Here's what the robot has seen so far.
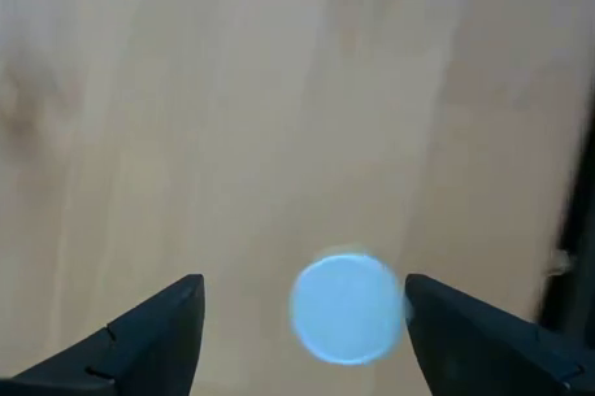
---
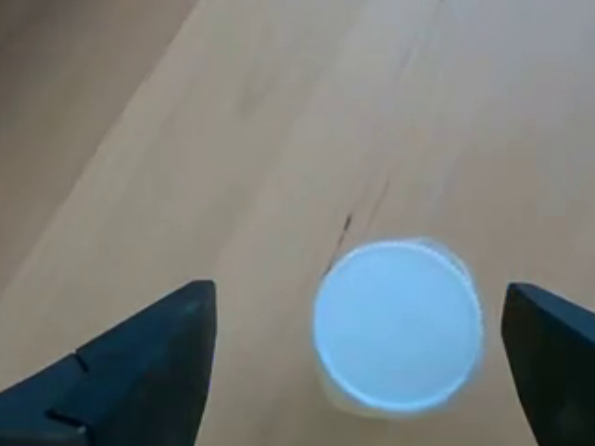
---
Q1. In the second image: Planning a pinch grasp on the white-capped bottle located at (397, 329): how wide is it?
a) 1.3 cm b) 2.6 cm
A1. b

